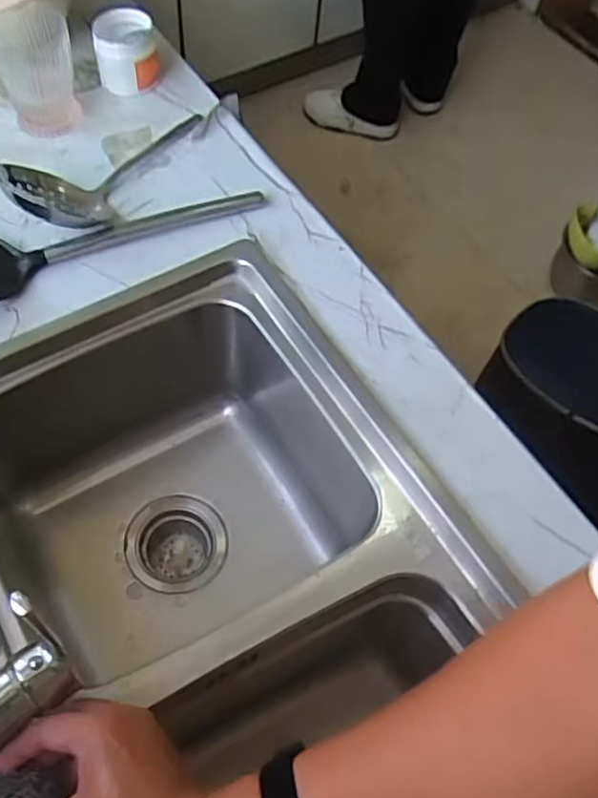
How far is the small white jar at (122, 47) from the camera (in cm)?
77.0
